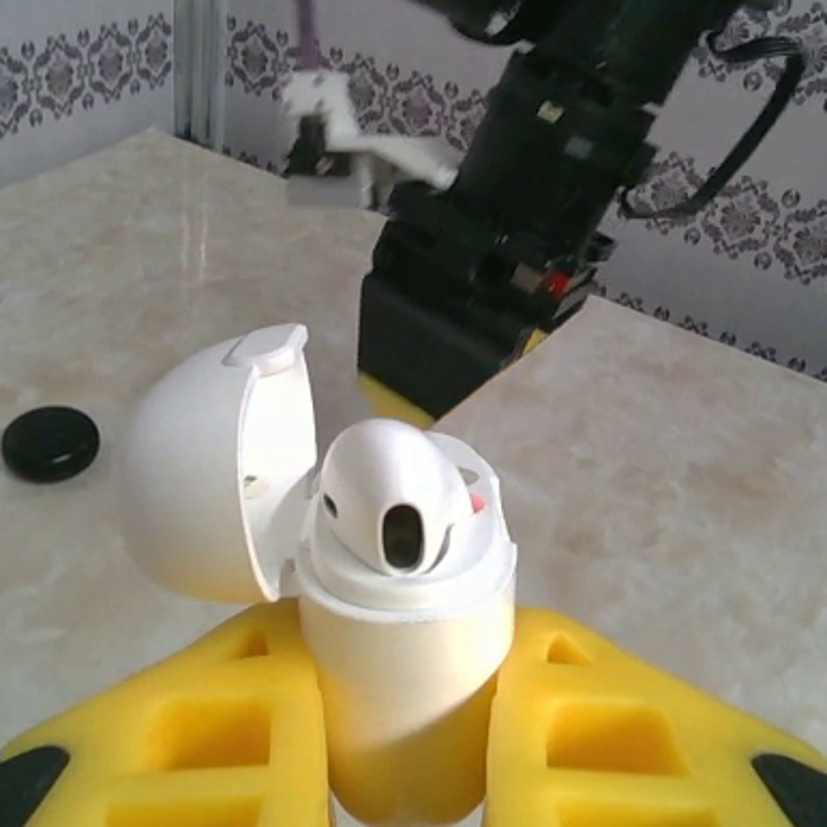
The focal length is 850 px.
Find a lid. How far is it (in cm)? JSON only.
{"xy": [217, 459], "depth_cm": 7.0}
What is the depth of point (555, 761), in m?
0.070
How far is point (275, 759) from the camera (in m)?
0.061
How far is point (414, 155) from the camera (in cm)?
31.2
